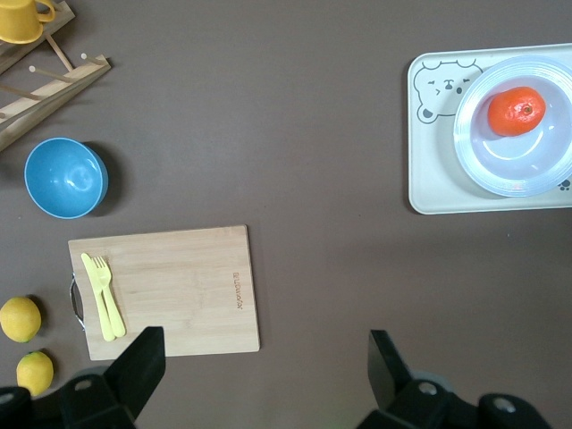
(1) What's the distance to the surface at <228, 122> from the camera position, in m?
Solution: 0.600 meters
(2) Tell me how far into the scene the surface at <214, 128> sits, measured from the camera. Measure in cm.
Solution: 60.2 centimeters
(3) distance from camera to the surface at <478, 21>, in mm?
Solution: 561 millimeters
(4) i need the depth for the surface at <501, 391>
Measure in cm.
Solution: 64.8 centimeters
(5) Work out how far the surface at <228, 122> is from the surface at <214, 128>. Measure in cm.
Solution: 2.7 centimeters
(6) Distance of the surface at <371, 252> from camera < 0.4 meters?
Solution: Nope
